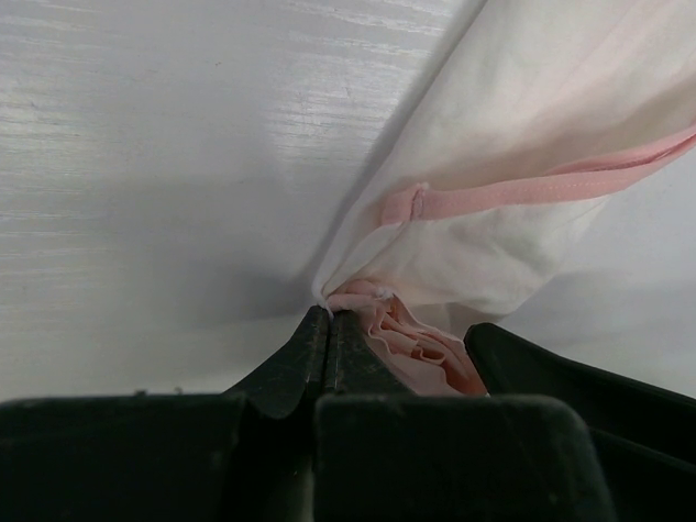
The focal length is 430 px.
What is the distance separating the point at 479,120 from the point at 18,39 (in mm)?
104

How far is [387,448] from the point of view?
0.102 ft

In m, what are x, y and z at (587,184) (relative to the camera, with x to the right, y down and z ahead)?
(0.068, -0.022, 0.122)

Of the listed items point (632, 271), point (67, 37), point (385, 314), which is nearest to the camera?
point (67, 37)

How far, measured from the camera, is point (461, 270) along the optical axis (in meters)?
0.136

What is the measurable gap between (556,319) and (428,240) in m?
0.118

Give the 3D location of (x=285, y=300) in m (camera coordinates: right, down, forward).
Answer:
(-0.021, 0.013, 0.146)

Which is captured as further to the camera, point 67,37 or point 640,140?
point 640,140

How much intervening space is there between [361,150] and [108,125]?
0.062 m

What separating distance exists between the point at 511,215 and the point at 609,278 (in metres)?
0.110

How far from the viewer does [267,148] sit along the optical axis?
0.367ft

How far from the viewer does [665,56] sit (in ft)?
0.397

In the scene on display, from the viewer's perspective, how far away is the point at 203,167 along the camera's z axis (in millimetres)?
109

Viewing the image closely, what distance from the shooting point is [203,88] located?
9.8 centimetres

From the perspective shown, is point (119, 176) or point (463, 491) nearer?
point (463, 491)

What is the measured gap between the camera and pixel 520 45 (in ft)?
0.353

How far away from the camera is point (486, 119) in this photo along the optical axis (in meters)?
0.115

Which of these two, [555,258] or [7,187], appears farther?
[555,258]

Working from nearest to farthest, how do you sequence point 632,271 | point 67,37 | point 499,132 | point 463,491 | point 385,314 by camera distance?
point 463,491 → point 67,37 → point 499,132 → point 385,314 → point 632,271

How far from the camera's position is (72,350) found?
131mm

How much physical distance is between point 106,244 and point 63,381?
0.057 meters

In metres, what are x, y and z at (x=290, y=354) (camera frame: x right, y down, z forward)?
(-0.013, 0.021, 0.098)

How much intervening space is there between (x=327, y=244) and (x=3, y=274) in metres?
0.087
